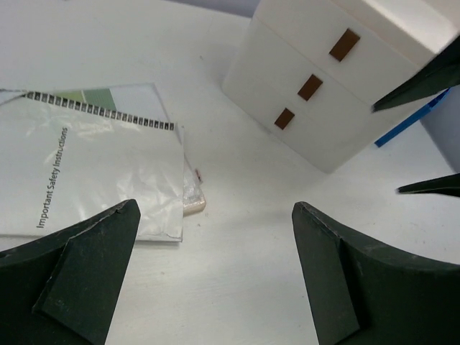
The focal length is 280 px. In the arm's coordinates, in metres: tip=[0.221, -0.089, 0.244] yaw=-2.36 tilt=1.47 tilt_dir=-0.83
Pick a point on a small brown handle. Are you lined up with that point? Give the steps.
Small brown handle: pixel (348, 39)
Spot straight below the gripper: (150, 288)
Offset right in the picture ≈ 0.176 m
Offset up in the picture ≈ 0.271 m
Picture right, in the arm's axes = (cos(yaw), sin(yaw)) = (cos(-2.36), sin(-2.36)) = (-0.710, -0.704)
Picture up, in the arm's axes = (-sin(yaw), cos(yaw)) = (0.704, -0.710)
Move = offset right · picture right + offset up · picture up = 0.176 · (-0.710, -0.704) + 0.271 · (0.704, -0.710) = (0.066, -0.316) m
Goal = tip + move = (0.221, -0.089) + (0.066, -0.316) = (0.287, -0.405) m
Length of the move = √(0.066² + (-0.316)²) = 0.323 m
Lined up (within 0.02 m)? 0.323 ≥ 0.02, so no
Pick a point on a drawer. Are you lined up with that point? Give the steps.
Drawer: pixel (312, 25)
Spot straight below the gripper: (150, 288)
Offset right in the picture ≈ 0.137 m
Offset up in the picture ≈ 0.301 m
Picture right, in the arm's axes = (cos(yaw), sin(yaw)) = (cos(-2.36), sin(-2.36)) = (-0.710, -0.704)
Picture up, in the arm's axes = (-sin(yaw), cos(yaw)) = (0.704, -0.710)
Move = offset right · picture right + offset up · picture up = 0.137 · (-0.710, -0.704) + 0.301 · (0.704, -0.710) = (0.115, -0.310) m
Goal = tip + move = (0.221, -0.089) + (0.115, -0.310) = (0.336, -0.399) m
Length of the move = √(0.115² + (-0.310)²) = 0.331 m
Lined up (within 0.02 m)? 0.331 ≥ 0.02, so no
